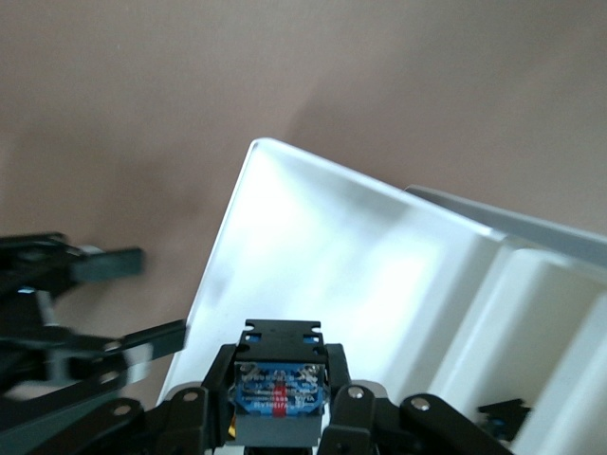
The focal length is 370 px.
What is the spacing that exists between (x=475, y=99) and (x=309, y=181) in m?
0.19

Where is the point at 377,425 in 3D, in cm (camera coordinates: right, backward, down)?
(2.1, -10.5, 5.7)

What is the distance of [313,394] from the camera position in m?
0.13

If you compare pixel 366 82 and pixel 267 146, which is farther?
pixel 366 82

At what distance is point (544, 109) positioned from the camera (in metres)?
0.34

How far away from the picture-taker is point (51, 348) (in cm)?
15.6

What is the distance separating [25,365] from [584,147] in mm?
467

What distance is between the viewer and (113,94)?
284 mm

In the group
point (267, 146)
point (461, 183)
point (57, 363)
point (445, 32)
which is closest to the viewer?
point (57, 363)

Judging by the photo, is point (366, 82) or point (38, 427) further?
point (366, 82)

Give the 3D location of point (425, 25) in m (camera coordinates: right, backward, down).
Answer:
(0.101, -0.307, -0.172)

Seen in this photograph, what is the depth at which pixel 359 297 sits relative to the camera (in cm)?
30.0

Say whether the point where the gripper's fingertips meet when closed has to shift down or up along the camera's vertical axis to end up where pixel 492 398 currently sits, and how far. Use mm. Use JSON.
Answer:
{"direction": "down", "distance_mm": 84}

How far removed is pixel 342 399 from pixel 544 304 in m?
0.23

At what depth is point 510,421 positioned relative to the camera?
0.30m

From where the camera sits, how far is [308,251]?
0.28 meters

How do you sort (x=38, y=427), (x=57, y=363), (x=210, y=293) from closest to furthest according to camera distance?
(x=38, y=427) → (x=57, y=363) → (x=210, y=293)

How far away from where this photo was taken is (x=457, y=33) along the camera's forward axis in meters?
0.31

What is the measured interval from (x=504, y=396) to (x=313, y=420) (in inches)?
9.96

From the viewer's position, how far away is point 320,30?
0.29 meters

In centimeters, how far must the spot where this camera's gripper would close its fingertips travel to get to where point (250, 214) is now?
11.7

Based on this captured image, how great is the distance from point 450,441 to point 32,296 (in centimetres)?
19.1

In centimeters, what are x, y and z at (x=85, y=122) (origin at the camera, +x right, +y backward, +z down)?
(-17.3, -28.5, -8.3)

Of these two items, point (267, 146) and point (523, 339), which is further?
point (523, 339)

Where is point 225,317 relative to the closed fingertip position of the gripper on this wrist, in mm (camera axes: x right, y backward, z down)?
(-48, -103, 4)

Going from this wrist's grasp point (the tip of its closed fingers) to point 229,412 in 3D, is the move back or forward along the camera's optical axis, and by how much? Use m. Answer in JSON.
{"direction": "back", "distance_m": 0.032}

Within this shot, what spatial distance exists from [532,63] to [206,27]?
0.29m
